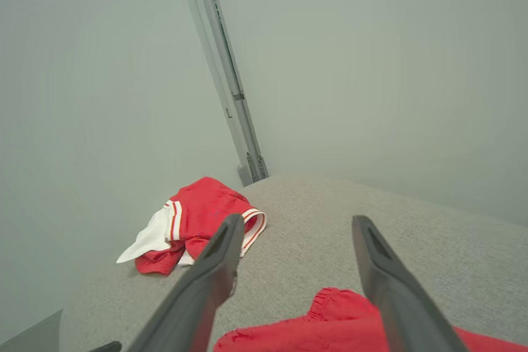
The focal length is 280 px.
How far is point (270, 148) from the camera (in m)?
1.10
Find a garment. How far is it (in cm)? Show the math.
Pixel: (170, 241)
Edge pixels: (166, 274), (234, 191)
Apparent span = sqrt((234 - 166)^2 + (274 - 191)^2) = 107 px
Actual span ≈ 15.7 cm
Distance from the camera = focal length * actual span / apparent span = 280 * 15.7 / 107 = 41.1 cm
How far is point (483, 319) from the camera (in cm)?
22.4
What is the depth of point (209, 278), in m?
0.08
